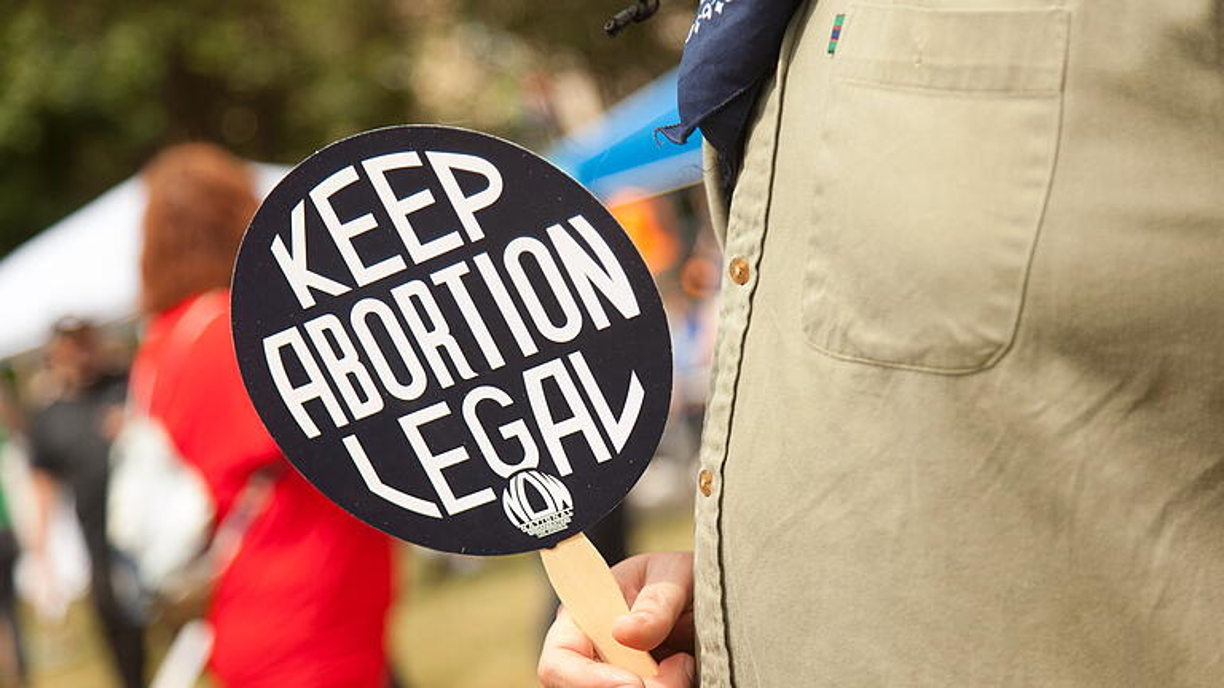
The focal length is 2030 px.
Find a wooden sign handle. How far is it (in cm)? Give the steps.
Position in the image: (593, 601)
Edge pixels: (560, 542), (643, 677)
Size in pixels = sqrt((643 - 560)^2 + (677 - 542)^2) = 158 px
Actual size ≈ 7.8 cm
Distance = focal length * actual size / size in pixels = 2030 * 7.8 / 158 = 100.2 cm
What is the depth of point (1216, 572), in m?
0.84
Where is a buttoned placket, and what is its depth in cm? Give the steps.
Position in the image: (727, 368)
Edge pixels: (703, 684), (794, 24)
Size in pixels = sqrt((794 - 703)^2 + (684 - 24)^2) = 666 px
Actual size ≈ 31.0 cm
Distance = focal length * actual size / size in pixels = 2030 * 31.0 / 666 = 94.5 cm
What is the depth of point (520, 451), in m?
1.01
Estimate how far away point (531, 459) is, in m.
1.01
